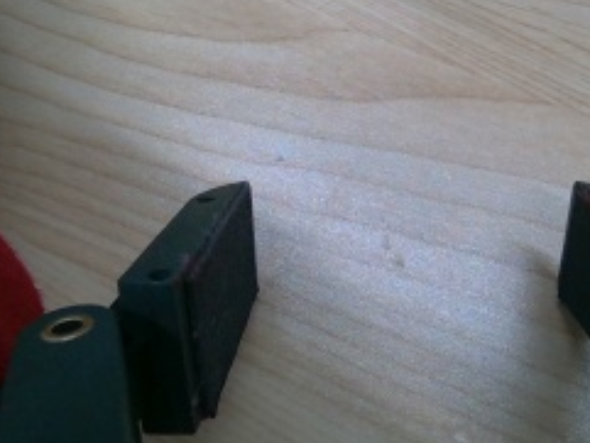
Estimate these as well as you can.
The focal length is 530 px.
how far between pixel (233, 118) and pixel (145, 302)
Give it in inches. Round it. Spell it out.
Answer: three inches
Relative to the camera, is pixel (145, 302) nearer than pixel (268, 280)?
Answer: yep
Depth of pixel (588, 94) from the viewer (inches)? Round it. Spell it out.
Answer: five inches
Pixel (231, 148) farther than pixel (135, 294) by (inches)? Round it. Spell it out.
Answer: two inches
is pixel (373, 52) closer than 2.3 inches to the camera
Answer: nope
